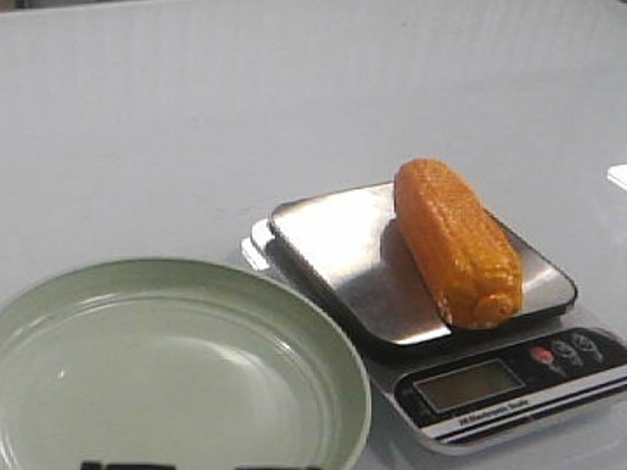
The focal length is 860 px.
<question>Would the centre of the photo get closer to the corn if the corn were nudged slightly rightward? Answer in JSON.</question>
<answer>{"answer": "no"}</answer>
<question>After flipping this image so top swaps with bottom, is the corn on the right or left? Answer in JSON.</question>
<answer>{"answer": "right"}</answer>
